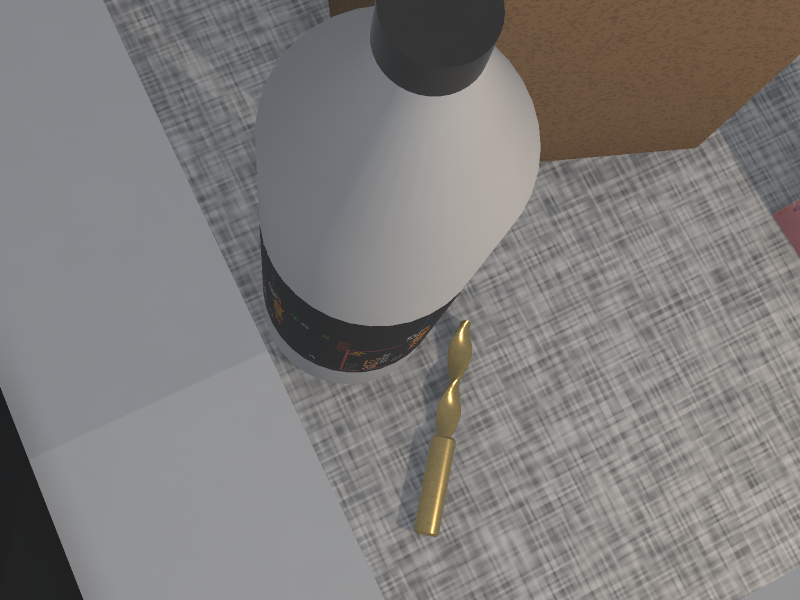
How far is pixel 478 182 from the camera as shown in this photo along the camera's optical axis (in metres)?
0.277

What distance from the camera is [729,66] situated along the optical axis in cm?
46.4

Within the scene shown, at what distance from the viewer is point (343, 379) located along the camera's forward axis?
0.507m

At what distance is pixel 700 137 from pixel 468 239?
12.31 inches

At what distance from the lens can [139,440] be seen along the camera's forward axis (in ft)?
4.059

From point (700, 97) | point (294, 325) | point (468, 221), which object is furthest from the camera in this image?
point (700, 97)

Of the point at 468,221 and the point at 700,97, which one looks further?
the point at 700,97

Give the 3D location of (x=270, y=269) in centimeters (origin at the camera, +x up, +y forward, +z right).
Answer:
(1.2, 38.5, -5.0)

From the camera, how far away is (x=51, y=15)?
4.413ft

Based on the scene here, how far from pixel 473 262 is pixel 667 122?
10.25 inches

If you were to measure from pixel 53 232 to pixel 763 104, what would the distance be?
95.6 centimetres

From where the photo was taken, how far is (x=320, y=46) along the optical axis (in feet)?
0.919

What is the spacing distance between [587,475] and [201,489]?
2.620ft

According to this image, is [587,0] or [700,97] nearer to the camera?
[587,0]

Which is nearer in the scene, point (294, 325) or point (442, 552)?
point (294, 325)

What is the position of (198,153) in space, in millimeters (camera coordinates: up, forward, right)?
(79, 539, -109)

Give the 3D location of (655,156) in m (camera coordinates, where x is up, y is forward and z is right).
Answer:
(0.082, 0.571, 0.146)

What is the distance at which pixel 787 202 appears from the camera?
0.575m

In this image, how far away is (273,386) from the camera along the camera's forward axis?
1.272 m

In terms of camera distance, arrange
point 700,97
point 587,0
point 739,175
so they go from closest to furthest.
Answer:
point 587,0 < point 700,97 < point 739,175

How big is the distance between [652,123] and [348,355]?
213 mm

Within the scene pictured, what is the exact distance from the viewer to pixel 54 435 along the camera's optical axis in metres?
1.226

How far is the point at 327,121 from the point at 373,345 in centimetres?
15.8
